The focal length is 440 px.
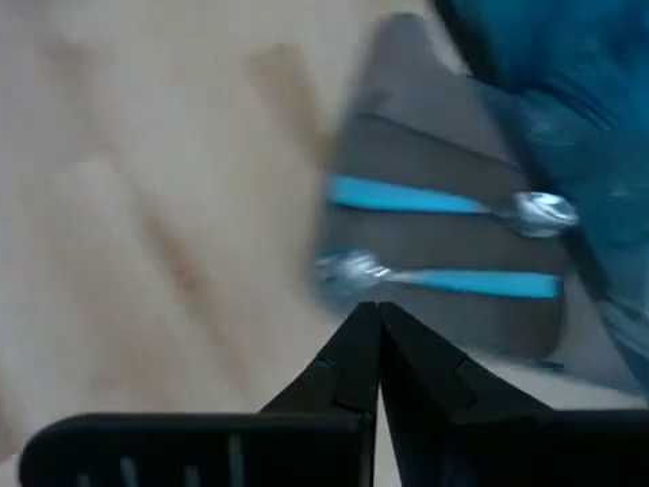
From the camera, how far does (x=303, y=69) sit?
26.1 centimetres

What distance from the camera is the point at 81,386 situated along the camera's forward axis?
8.34 inches

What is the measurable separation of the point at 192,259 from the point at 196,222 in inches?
0.77

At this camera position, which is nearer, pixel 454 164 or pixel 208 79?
pixel 208 79

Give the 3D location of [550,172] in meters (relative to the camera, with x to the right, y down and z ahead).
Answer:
(0.154, -0.048, 0.290)

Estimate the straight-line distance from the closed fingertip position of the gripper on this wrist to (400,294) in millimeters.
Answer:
150

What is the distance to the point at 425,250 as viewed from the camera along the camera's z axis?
10.35 inches

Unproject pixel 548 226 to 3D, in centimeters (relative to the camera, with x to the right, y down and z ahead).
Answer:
(14.8, -1.1, 28.3)

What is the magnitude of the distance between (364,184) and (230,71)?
0.100m

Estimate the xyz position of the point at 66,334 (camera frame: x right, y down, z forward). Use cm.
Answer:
(-12.4, 4.4, 21.4)

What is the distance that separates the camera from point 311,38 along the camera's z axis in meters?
0.265

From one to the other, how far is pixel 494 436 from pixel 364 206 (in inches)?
8.53

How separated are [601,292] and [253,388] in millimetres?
235

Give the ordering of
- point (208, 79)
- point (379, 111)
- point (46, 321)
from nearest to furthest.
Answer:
point (46, 321), point (208, 79), point (379, 111)

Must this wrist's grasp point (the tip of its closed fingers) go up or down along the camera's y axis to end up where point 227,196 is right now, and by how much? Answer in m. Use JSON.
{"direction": "up", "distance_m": 0.045}

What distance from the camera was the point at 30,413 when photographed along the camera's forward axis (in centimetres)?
20.5

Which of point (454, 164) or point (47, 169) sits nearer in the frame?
point (47, 169)

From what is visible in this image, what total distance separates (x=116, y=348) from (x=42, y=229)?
0.069 metres

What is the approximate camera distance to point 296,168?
0.252 m

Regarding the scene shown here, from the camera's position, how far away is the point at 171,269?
22.8cm

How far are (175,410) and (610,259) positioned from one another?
28.9 cm

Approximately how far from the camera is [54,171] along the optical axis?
222mm

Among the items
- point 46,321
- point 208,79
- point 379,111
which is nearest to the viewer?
point 46,321

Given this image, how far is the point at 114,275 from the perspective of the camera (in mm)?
222

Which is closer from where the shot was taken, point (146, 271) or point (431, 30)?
point (146, 271)

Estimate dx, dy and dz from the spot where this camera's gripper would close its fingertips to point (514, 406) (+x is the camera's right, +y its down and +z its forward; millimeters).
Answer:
(11, 2, -52)

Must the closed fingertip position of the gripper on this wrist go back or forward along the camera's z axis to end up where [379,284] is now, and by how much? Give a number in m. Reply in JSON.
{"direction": "forward", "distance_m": 0.144}
